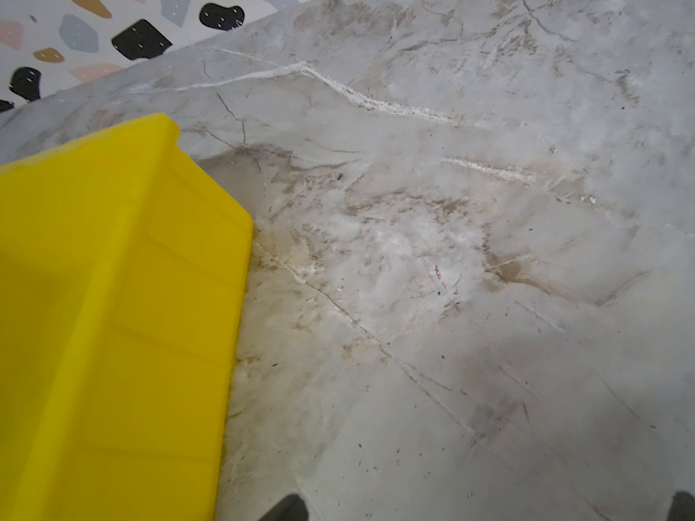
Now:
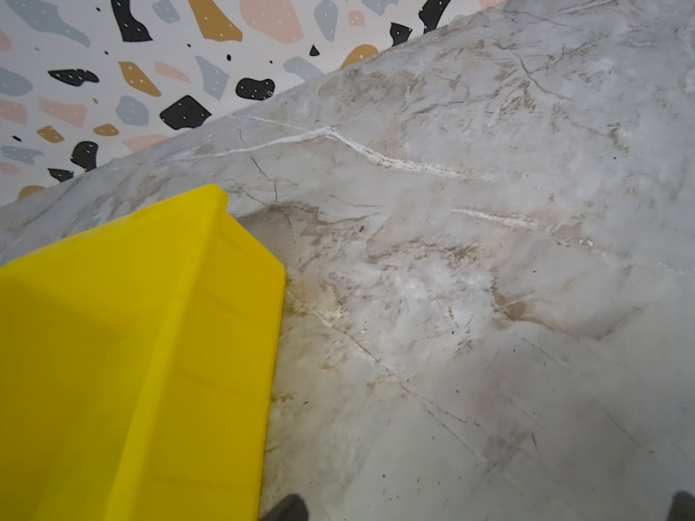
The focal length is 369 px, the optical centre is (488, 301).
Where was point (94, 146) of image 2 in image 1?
[36, 73]
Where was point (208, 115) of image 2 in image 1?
[168, 44]
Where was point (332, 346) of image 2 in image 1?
[305, 304]
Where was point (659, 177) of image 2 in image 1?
[671, 131]
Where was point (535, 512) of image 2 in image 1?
[525, 487]
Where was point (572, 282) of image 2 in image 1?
[571, 243]
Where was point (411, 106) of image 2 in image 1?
[398, 43]
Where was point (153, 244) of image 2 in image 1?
[95, 180]
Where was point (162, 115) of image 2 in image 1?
[114, 41]
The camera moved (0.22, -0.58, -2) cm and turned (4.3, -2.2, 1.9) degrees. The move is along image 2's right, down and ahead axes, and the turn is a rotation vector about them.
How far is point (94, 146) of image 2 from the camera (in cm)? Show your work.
Same point in image 1: (36, 73)
Lens distortion: small, but non-square pixels can throw off triangulation
Depth by eye ≈ 48.6 cm
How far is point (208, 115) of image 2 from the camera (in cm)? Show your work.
Same point in image 1: (168, 44)
Lens distortion: small, but non-square pixels can throw off triangulation
Depth by eye ≈ 48.5 cm
